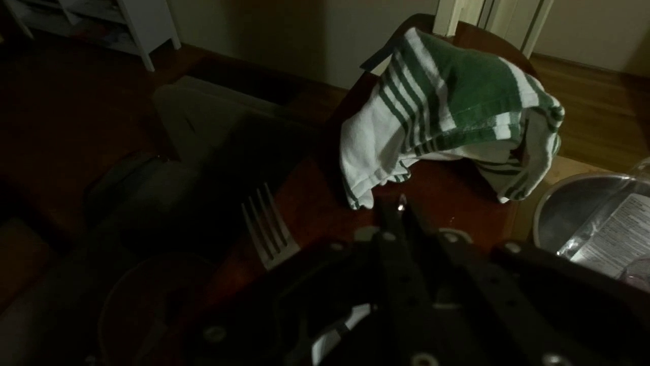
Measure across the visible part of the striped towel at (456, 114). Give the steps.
Physical size ≈ 19.7 cm
Endpoints: (347, 120), (563, 110)
Apparent size = √((563 − 347)² + (120 − 110)²) = 216 px
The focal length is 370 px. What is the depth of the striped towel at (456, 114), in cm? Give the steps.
Depth = focal length × physical size / apparent size = 370 × 19.7 / 216 = 33.7 cm
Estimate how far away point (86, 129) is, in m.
2.06
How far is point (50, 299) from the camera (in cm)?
91.3
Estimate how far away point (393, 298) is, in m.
0.09
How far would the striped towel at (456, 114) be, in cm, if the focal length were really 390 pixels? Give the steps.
Depth = focal length × physical size / apparent size = 390 × 19.7 / 216 = 35.6 cm
